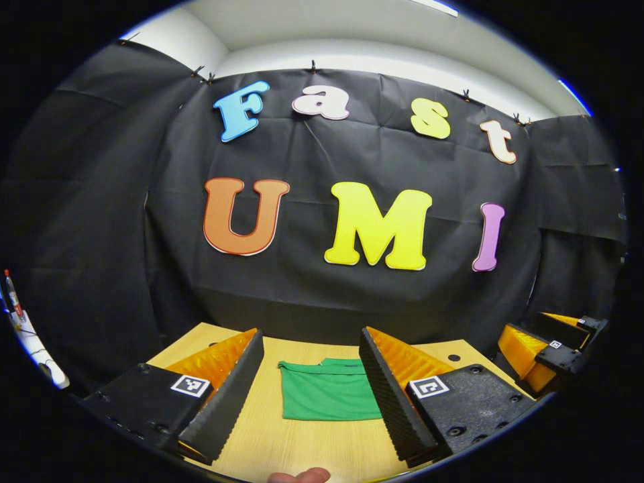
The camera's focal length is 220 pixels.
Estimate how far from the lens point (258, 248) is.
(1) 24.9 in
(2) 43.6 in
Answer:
(1) 24.9 in
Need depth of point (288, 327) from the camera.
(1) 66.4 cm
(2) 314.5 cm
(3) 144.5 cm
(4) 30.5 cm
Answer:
(1) 66.4 cm
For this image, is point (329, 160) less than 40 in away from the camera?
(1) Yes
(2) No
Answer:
(1) Yes
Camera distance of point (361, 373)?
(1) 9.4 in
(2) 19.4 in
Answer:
(2) 19.4 in
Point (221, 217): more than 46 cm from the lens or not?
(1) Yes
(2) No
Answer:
(1) Yes
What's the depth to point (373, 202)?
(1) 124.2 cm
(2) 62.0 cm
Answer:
(2) 62.0 cm
